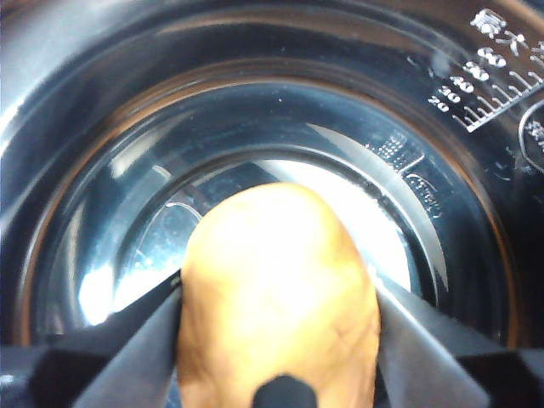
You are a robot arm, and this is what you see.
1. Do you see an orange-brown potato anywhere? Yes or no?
Yes
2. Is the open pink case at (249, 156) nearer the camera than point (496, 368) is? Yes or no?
I'd need a view that shows the open pink case, and this one doesn't.
